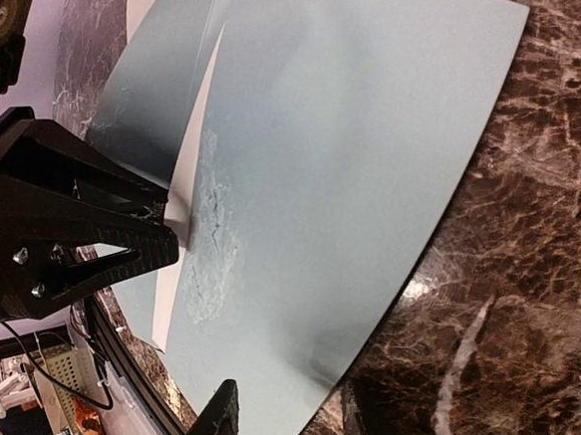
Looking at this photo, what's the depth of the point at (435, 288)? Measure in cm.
about 7.3 cm

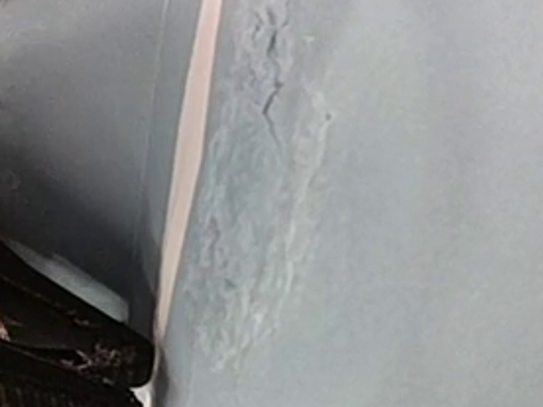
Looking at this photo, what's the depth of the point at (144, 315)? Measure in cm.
about 15.0 cm

